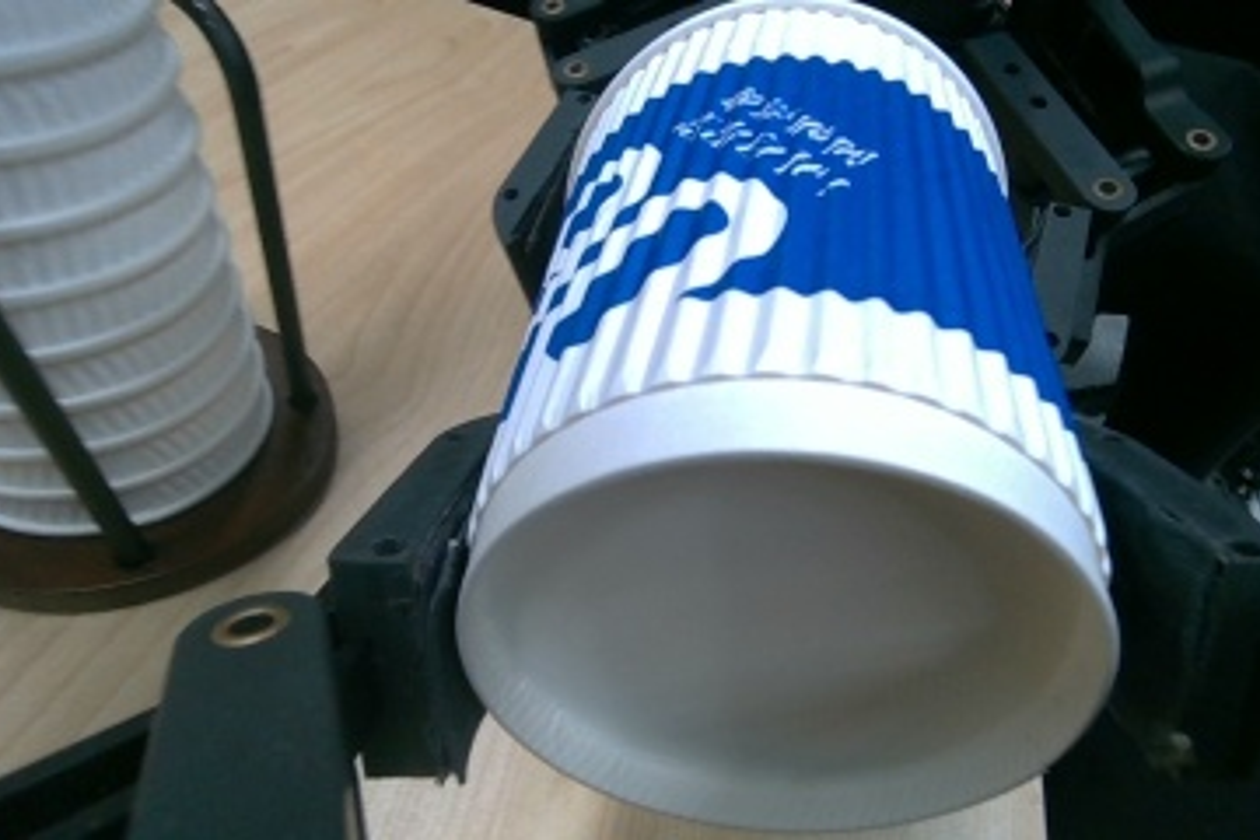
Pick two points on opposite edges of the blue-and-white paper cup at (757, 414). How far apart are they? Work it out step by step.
Real span ~ 5.1 cm
Opposite edges: (505, 414), (1069, 414)
Apparent span = 1069 - 505 = 564 px
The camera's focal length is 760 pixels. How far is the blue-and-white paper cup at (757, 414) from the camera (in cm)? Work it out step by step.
Depth = focal length * real span / apparent span = 760 * 5.1 / 564 = 6.9 cm
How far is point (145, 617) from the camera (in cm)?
19.5
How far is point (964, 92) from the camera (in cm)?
9.7
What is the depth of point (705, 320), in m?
0.062
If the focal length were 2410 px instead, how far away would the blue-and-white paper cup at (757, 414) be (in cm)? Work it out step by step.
Depth = focal length * real span / apparent span = 2410 * 5.1 / 564 = 21.8 cm
